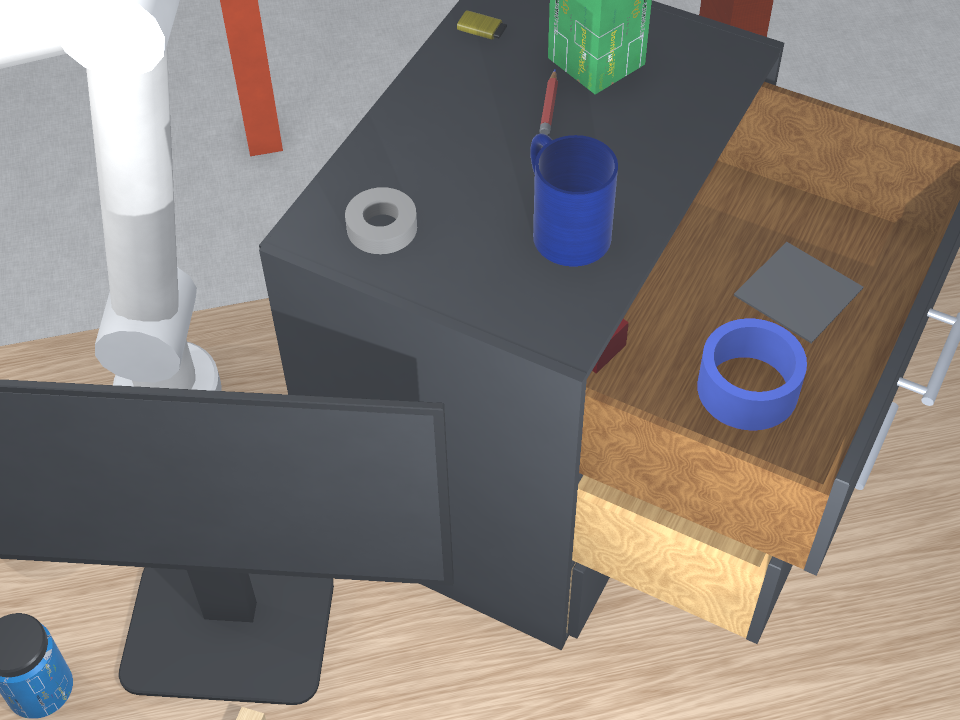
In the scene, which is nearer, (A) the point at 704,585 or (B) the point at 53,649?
(A) the point at 704,585

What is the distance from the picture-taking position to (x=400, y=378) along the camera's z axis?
4.367 feet

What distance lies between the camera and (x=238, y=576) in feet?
5.004

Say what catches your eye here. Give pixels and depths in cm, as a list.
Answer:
- mug (568, 214): 121.8 cm
- pencil (549, 104): 138.1 cm

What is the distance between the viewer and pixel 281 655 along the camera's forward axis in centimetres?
158.6

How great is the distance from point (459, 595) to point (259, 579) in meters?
0.229

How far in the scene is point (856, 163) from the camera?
147.9cm

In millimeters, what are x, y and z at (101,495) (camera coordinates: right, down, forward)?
(-364, 130, 1391)

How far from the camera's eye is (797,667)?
5.186ft

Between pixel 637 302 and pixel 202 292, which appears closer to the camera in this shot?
pixel 637 302

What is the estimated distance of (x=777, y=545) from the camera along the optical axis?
4.148 ft

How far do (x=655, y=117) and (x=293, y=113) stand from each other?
2.103 m

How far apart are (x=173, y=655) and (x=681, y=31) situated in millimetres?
858

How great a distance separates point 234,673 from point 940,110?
240.3 centimetres

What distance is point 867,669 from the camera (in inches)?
62.14

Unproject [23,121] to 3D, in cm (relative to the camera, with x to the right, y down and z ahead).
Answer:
(-106.1, -55.4, 336.2)

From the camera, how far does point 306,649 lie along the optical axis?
1590 millimetres

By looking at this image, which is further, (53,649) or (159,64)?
(53,649)
